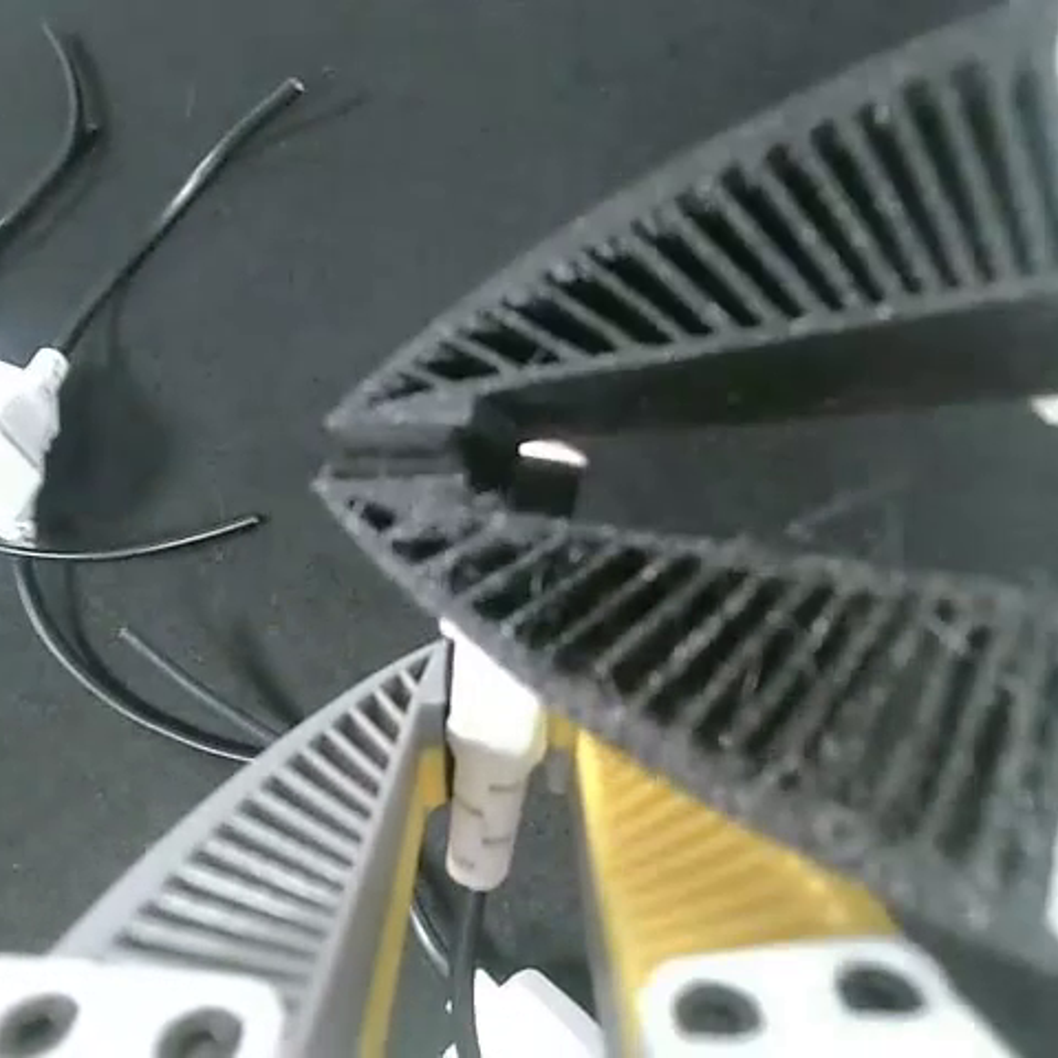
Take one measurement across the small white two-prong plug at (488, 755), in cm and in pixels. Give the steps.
Actual size ≈ 1.1 cm
Edge pixels: (451, 756), (542, 755)
Apparent size = √((542 - 451)² + (756 - 755)²) = 91 px
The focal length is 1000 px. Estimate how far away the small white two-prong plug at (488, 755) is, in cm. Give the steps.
Depth = focal length × actual size / apparent size = 1000 × 1.1 / 91 = 12.1 cm
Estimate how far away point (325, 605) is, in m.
0.30
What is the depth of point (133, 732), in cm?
30.6
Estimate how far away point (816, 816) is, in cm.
7.9
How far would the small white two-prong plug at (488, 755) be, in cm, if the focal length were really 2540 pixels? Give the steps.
Depth = focal length × actual size / apparent size = 2540 × 1.1 / 91 = 30.7 cm
